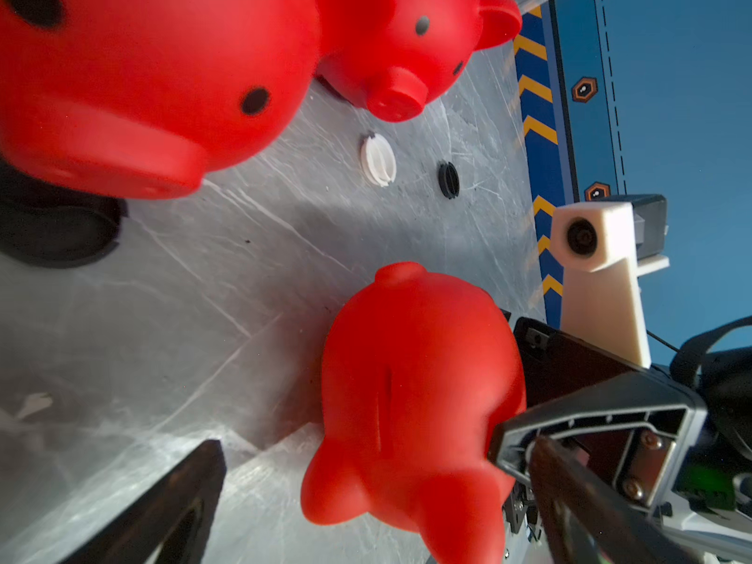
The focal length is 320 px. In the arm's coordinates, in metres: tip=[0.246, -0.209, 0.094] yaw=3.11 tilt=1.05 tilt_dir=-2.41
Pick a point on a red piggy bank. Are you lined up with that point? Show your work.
Red piggy bank: pixel (422, 377)
Spot straight below the gripper: (239, 415)
Error right in the image ~ 0.032 m
Error up in the image ~ 0.018 m
Image right, in the arm's axes = (cos(yaw), sin(yaw)) = (cos(3.11), sin(3.11)) = (-1.000, 0.032)
Image up, in the arm's axes = (-sin(yaw), cos(yaw)) = (-0.032, -1.000)
Move = error right * image right + error up * image up = 0.032 * (-1.000, 0.032) + 0.018 * (-0.032, -1.000) = (-0.033, -0.017) m
Goal = tip + move = (0.246, -0.209) + (-0.033, -0.017) = (0.213, -0.226) m
Length of the move = sqrt((-0.033)**2 + (-0.017)**2) = 0.037 m
Lined up (within 0.02 m)? 0.037 >= 0.02, so no
